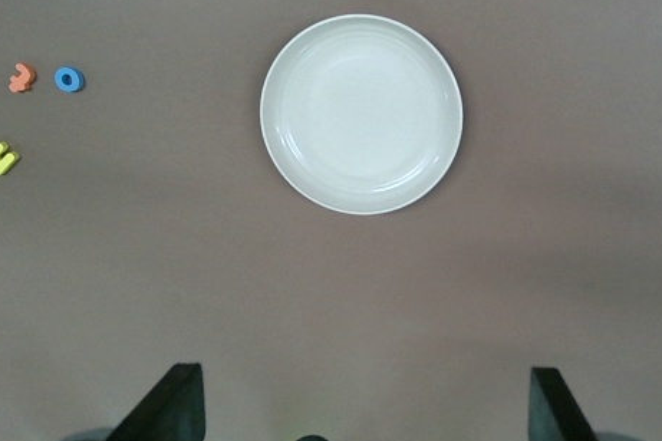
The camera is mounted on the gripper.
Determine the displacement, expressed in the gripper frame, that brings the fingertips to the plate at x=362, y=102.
left by 1.2 inches / up by 3.5 inches / forward by 16.2 inches

